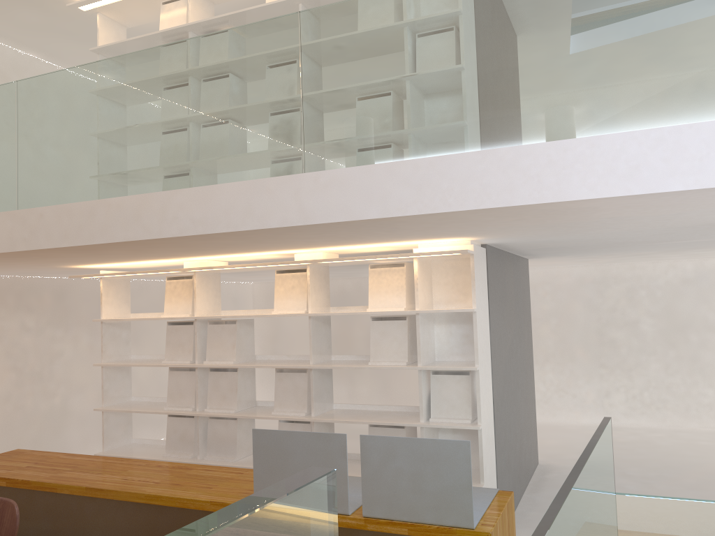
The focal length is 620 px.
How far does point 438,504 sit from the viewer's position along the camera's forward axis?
7.89ft

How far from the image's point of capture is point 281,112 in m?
2.82

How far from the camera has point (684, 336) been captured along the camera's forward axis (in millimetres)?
6782

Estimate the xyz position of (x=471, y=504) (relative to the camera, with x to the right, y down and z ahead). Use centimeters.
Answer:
(43, 90, 236)

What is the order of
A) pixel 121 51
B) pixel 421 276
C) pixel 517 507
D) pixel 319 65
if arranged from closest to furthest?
pixel 319 65, pixel 421 276, pixel 517 507, pixel 121 51

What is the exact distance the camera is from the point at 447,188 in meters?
2.39

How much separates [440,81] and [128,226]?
64.2 inches

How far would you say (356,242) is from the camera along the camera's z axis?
348 cm

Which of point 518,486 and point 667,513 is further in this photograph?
point 518,486

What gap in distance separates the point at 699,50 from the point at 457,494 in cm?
183

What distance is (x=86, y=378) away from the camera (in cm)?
615

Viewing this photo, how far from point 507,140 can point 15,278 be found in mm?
4775

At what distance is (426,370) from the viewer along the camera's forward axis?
3.73 meters

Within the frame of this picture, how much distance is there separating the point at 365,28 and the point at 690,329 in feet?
18.7

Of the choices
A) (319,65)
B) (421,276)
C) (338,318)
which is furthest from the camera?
(338,318)

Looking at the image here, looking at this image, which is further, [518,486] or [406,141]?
[518,486]

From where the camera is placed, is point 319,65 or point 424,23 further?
point 319,65

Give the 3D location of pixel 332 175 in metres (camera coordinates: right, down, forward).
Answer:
(-0.10, -0.39, 2.58)

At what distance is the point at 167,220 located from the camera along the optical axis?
2.91m

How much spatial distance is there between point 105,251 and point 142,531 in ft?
4.93

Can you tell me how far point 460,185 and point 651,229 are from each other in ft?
5.00

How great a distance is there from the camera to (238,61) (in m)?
2.92

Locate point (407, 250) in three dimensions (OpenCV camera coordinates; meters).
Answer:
(0.33, -0.12, 4.14)
